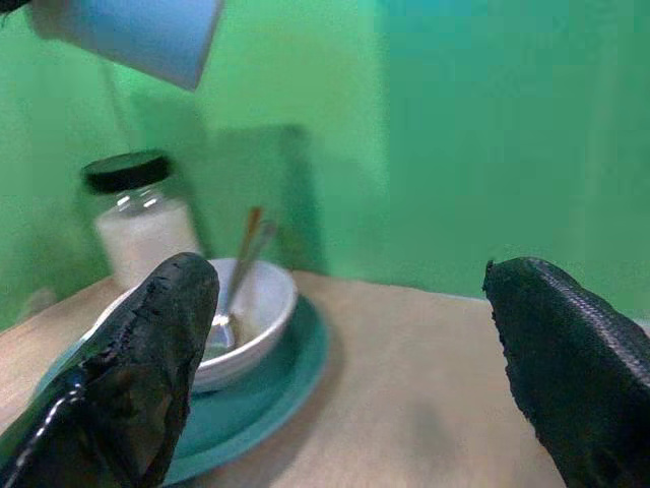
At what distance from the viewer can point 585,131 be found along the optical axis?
315 millimetres

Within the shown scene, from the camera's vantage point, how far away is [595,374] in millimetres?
64

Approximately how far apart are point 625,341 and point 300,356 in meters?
0.299

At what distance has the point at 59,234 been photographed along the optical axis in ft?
1.629

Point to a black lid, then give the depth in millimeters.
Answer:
(128, 173), 451 millimeters

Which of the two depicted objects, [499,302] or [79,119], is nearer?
[499,302]

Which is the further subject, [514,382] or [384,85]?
[384,85]

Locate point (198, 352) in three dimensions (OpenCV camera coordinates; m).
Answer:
(-0.027, 0.024, 0.086)

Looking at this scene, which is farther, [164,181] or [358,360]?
[164,181]

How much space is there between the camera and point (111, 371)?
0.201 ft

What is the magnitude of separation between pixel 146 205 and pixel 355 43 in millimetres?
291

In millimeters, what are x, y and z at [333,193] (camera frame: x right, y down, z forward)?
(9, -48, 433)

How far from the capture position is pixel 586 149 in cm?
31.9

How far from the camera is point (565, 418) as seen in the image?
7.0cm

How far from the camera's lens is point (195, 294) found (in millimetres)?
85

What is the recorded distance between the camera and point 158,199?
0.480 m

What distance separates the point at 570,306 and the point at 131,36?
0.223 metres

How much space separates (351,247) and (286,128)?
144 millimetres
